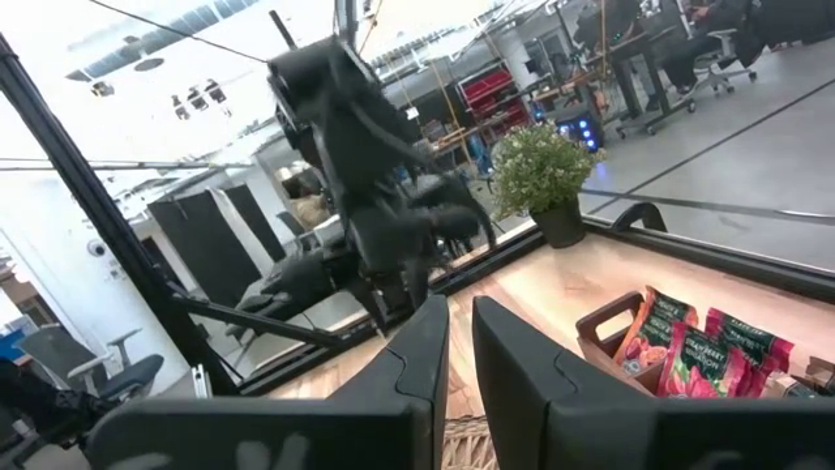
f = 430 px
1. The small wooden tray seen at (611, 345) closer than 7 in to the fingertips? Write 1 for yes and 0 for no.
0
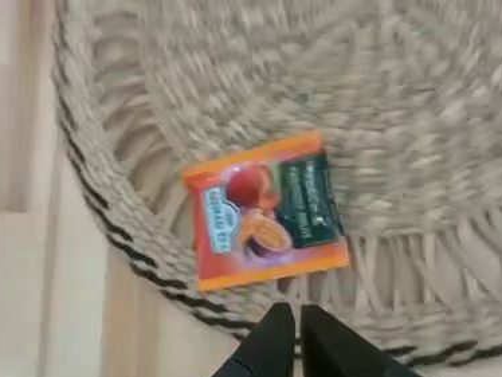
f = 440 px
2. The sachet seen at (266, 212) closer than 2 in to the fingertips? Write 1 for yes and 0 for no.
0
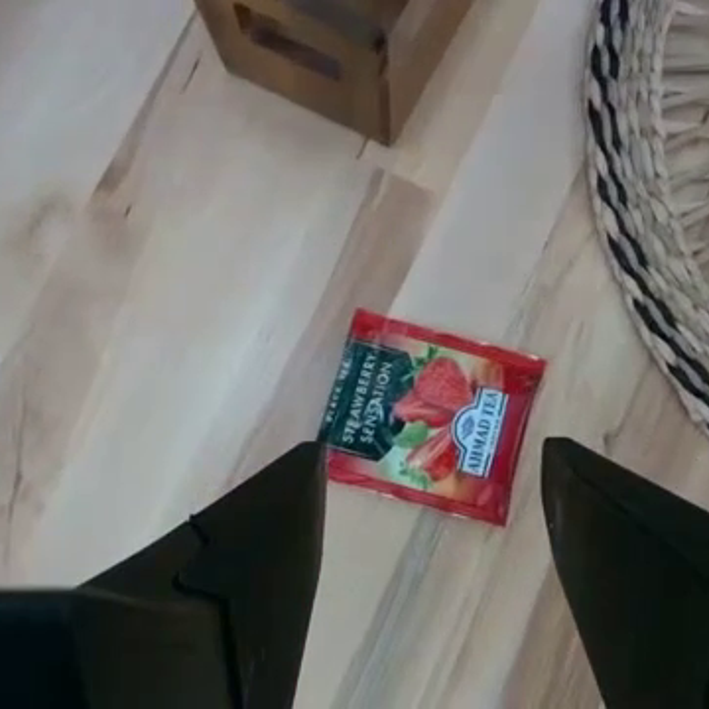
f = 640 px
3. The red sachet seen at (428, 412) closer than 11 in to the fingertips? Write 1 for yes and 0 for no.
1
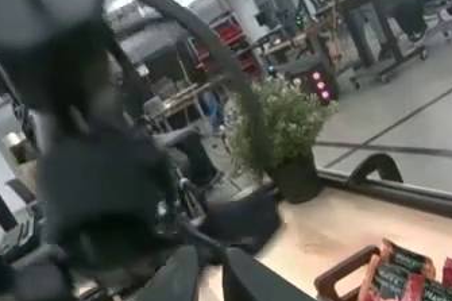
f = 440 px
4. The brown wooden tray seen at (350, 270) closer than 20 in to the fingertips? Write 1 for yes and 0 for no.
1
